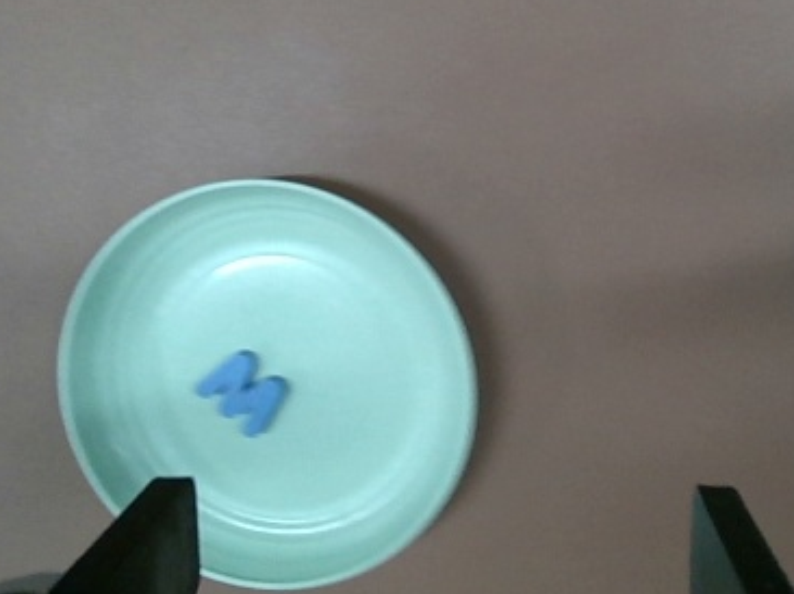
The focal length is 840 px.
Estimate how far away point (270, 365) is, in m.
0.42
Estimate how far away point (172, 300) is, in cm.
41.5
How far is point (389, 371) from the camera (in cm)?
41.1
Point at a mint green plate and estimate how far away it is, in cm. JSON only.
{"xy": [278, 269], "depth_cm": 41.1}
